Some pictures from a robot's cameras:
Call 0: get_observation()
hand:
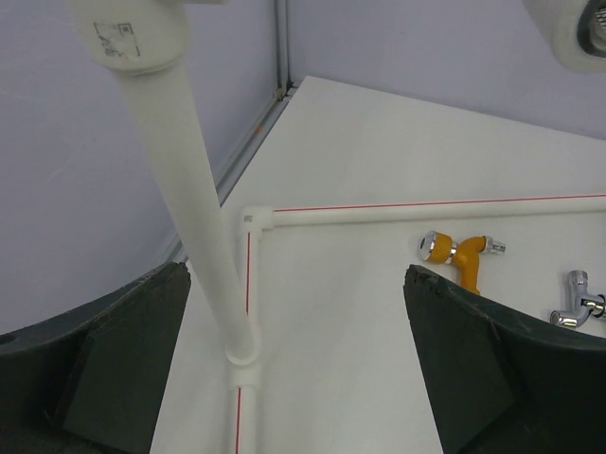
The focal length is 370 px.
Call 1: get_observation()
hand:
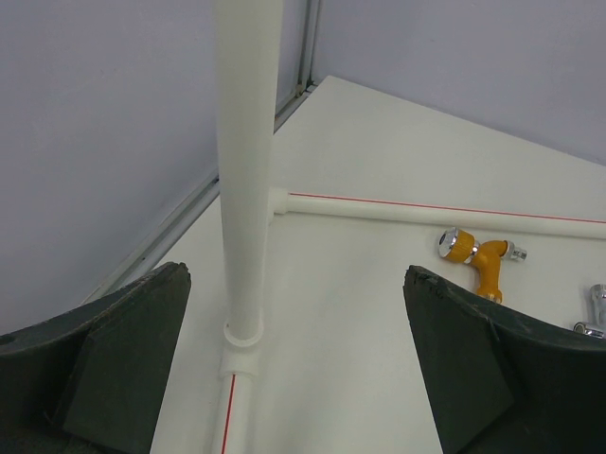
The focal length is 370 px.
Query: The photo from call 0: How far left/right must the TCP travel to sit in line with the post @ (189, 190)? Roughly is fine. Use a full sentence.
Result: With respect to the gripper tips, the lateral displacement of the post @ (189, 190) is 2 inches to the left.
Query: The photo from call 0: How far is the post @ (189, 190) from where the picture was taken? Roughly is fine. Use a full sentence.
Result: The post @ (189, 190) is at a depth of 7 inches.
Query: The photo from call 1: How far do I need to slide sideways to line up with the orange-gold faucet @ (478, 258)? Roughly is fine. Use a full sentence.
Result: I need to move sideways to line up with the orange-gold faucet @ (478, 258), and the move is 8 inches to the right.
